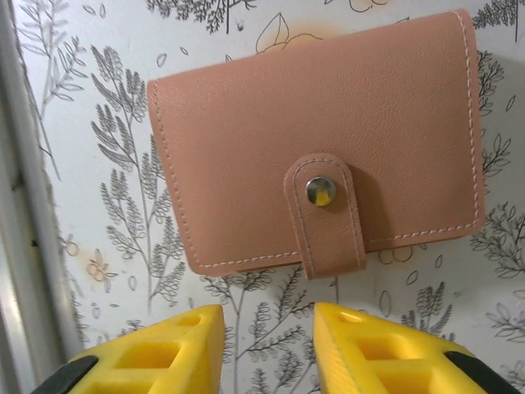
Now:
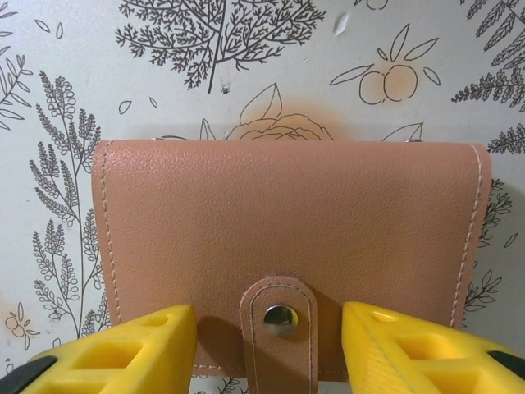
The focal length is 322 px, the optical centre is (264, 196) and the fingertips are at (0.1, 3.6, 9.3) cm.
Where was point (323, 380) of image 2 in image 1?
[369, 251]
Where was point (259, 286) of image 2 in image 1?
[298, 165]
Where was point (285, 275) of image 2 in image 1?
[318, 152]
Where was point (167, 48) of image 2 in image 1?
[188, 5]
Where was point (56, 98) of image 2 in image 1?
[106, 65]
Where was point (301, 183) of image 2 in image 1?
[314, 69]
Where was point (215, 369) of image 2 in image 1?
[274, 258]
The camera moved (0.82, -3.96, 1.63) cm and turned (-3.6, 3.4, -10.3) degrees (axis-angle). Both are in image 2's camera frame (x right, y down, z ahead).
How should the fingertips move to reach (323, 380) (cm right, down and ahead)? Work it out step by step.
Same point in image 1: (369, 251)
Lens distortion: small
Without the rotation = (369, 251) rotated by (3.6, -3.4, 10.3) degrees = (338, 245)
Parallax in y = 245 - 380 = -135 px
Pixels from centre = 245 - 196 = 49 px
Depth = (focal length * move down - pixels from centre * move ahead) / parallax = (322 * (-3.96) - 49 * 1.63) / (-135) = (-1275.12 - 79.87) / (-135) = -1354.99 / (-135) = 10.0 cm
Right of the camera = (x - centre x) * depth / focal length = (323 - 264) * 10.0 / 322 = 1.8 cm
Down from the camera = (y - centre y) * depth / focal length = (380 - 196) * 10.0 / 322 = 5.7 cm
From the fingertips = (right, down, depth) - fingertips = (1.8, 5.7, 10.0) - (0.1, 3.6, 9.3) = (1.7, 2.1, 0.7) cm
Between the fingers? no
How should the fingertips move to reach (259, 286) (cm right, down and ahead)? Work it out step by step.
Same point in image 1: (298, 165)
Lens distortion: small
Without the rotation = (298, 165) rotated by (3.6, -3.4, 10.3) degrees = (286, 150)
Parallax in y = 150 - 286 = -136 px
Pixels from centre = 150 - 196 = -46 px
Depth = (focal length * move down - pixels from centre * move ahead) / parallax = (322 * (-3.96) - (-46) * 1.63) / (-136) = (-1275.12 - (-74.98)) / (-136) = -1200.14 / (-136) = 8.8 cm
Right of the camera = (x - centre x) * depth / focal length = (259 - 264) * 8.8 / 322 = -0.1 cm
Down from the camera = (y - centre y) * depth / focal length = (286 - 196) * 8.8 / 322 = 2.5 cm
From the fingertips = (right, down, depth) - fingertips = (-0.1, 2.5, 8.8) - (0.1, 3.6, 9.3) = (-0.2, -1.1, -0.5) cm
Between the fingers? maybe
